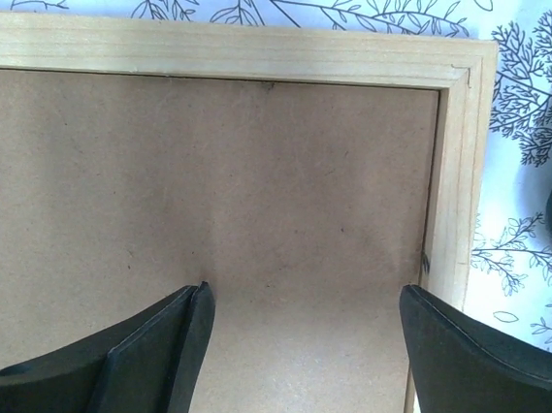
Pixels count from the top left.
how much to nudge the hand left or right for the brown backing sheet at (99,189)
Options: right 7cm | left 7cm
-> left 7cm
How far to go forward till I'm level with the brown backing sheet at (99,189)?
Options: 22cm | 2cm | 5cm | 10cm
-> 2cm
